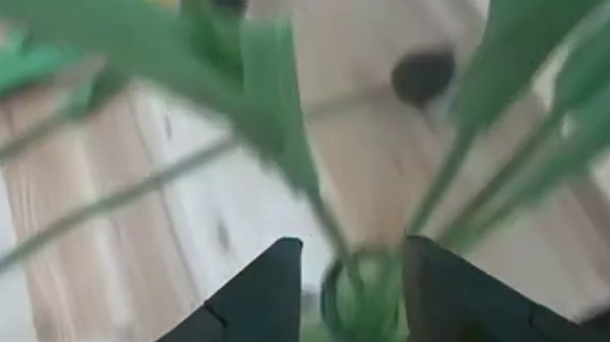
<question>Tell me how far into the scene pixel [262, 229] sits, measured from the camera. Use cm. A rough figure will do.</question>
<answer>Roughly 31 centimetres.</answer>
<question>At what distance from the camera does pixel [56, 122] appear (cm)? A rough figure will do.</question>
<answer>Looks like 32 centimetres.</answer>
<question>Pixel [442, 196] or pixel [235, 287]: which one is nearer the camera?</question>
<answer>The nearer one is pixel [235, 287].</answer>
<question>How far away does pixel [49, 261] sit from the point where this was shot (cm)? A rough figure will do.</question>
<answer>About 28 centimetres.</answer>
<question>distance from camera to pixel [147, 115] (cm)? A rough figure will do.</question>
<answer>About 33 centimetres from the camera.</answer>
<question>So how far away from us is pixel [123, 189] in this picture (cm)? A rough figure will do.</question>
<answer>31 centimetres, roughly.</answer>
